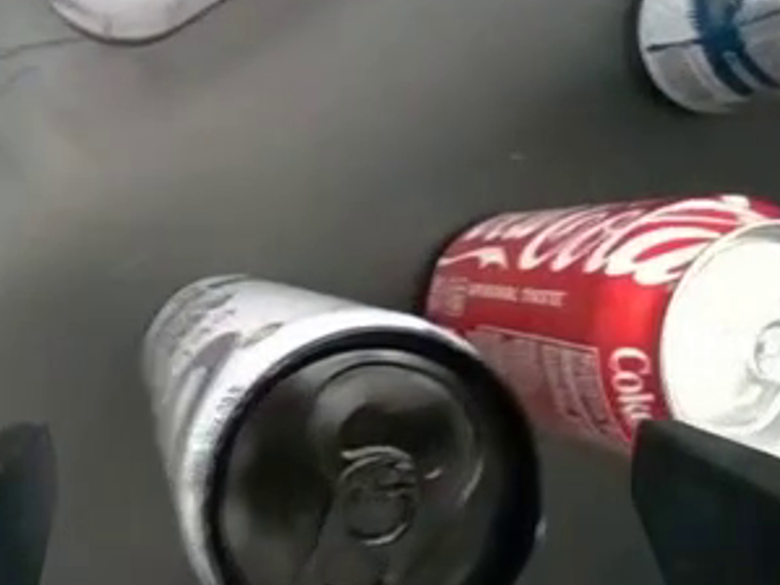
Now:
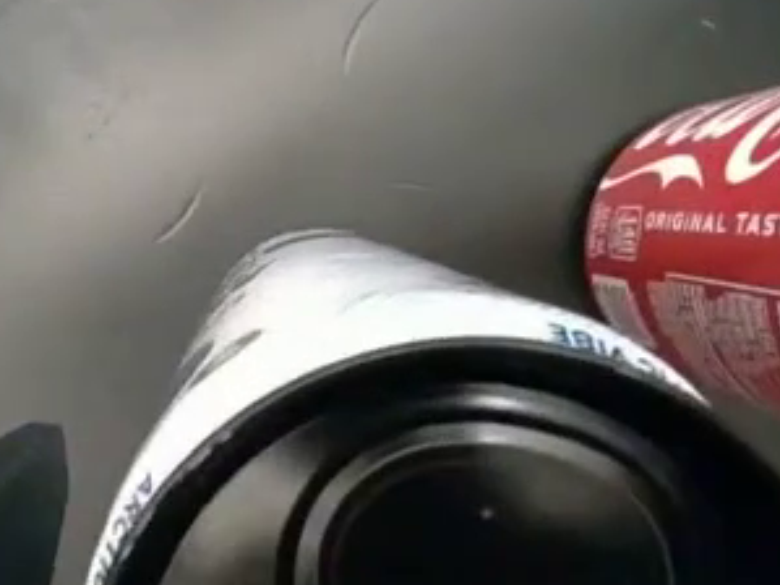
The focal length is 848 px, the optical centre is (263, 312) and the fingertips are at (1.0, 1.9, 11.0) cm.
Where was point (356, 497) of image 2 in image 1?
[332, 396]
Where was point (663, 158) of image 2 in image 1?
[483, 247]
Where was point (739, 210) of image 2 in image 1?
[524, 287]
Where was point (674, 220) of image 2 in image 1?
[486, 290]
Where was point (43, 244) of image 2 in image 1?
[21, 262]
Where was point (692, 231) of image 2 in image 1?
[497, 298]
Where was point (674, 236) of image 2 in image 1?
[486, 300]
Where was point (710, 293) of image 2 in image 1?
[504, 339]
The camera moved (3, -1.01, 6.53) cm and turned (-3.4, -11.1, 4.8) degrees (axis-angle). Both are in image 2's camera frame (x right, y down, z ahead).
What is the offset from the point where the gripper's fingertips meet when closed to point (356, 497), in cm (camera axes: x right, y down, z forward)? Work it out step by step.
Same point in image 1: (332, 396)
Lens distortion: small
With the camera's turn undone = (332, 396) rotated by (3.4, 11.1, -4.8) degrees = (506, 334)
Shift in y = 334 - 497 = -163 px
Pixels from centre = 334 - 312 = 22 px
Depth = (focal length * move down - pixels from centre * move ahead) / shift = (848 * (-1.01) - 22 * 6.53) / (-163) = (-856.48 - 143.66) / (-163) = -1000.14 / (-163) = 6.1 cm
Right of the camera = (x - centre x) * depth / focal length = (356 - 263) * 6.1 / 848 = 0.7 cm
Down from the camera = (y - centre y) * depth / focal length = (497 - 312) * 6.1 / 848 = 1.3 cm
Offset = (right, down, depth) - fingertips = (0.7, 1.3, 6.1) - (1.0, 1.9, 11.0) = (-0.3, -0.6, -4.9) cm
Between the fingers? no
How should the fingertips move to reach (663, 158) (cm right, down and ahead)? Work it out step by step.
Same point in image 1: (483, 247)
Lens distortion: small
With the camera's turn undone = (483, 247) rotated by (3.4, 11.1, -4.8) degrees = (663, 162)
Shift in y = 162 - 158 = 4 px, too small to triangulate
Depth ~ 18.2 cm
Right of the camera = (x - centre x) * depth / focal length = (663 - 263) * 18.2 / 848 = 8.6 cm
Down from the camera = (y - centre y) * depth / focal length = (158 - 312) * 18.2 / 848 = -3.3 cm
Offset = (right, down, depth) - fingertips = (8.6, -3.3, 18.2) - (1.0, 1.9, 11.0) = (7.6, -5.2, 7.2) cm
Between the fingers? no
